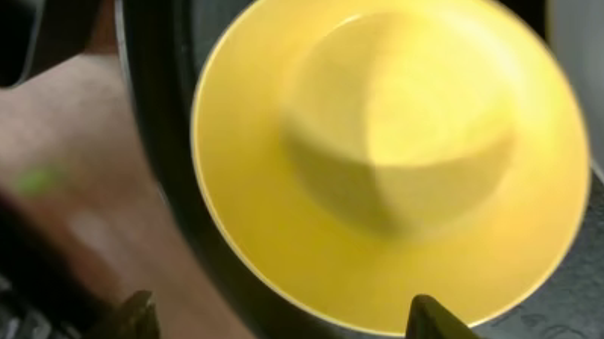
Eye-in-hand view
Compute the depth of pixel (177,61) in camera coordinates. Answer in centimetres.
Approx. 21.8 centimetres.
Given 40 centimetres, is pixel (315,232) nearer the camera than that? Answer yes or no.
Yes.
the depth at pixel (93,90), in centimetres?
Approx. 25.0 centimetres.
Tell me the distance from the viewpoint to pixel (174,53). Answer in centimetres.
Approx. 21.7 centimetres.
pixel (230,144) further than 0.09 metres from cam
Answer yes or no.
Yes.
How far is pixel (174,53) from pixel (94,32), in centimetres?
Approx. 5.0 centimetres.
